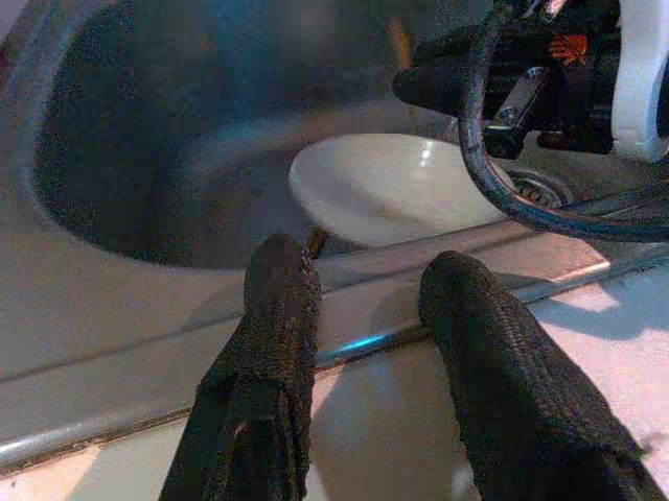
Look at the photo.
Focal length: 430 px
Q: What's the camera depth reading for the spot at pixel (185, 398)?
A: 8.9 cm
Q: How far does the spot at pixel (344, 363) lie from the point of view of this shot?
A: 10.1 cm
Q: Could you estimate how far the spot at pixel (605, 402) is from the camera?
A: 6.0 cm
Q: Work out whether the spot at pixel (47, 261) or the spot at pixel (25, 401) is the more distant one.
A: the spot at pixel (47, 261)
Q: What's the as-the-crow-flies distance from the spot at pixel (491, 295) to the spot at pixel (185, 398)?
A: 6.5 cm
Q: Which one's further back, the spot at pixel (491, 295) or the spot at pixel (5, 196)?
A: the spot at pixel (5, 196)
